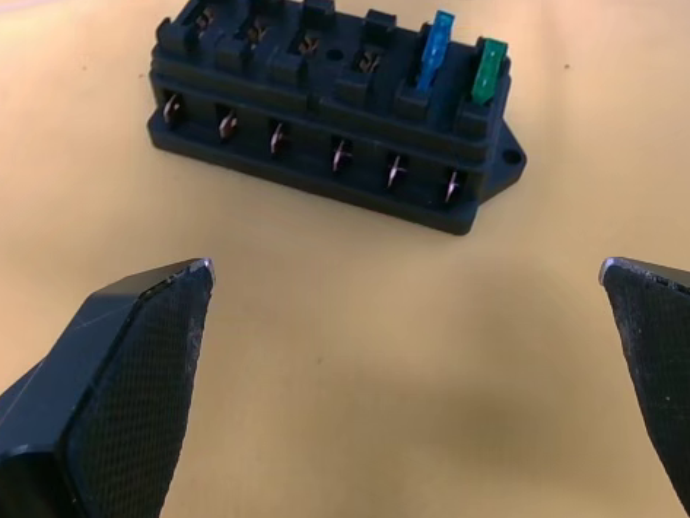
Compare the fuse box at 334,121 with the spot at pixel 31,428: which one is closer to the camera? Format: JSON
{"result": "spot at pixel 31,428"}
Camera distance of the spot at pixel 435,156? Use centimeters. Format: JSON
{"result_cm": 14.3}
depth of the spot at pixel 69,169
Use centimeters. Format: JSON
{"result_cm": 16.2}
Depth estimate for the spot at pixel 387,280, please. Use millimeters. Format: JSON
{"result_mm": 147}
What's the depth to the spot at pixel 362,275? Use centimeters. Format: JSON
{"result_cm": 14.8}
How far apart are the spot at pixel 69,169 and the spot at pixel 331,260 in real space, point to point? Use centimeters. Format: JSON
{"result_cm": 7.9}
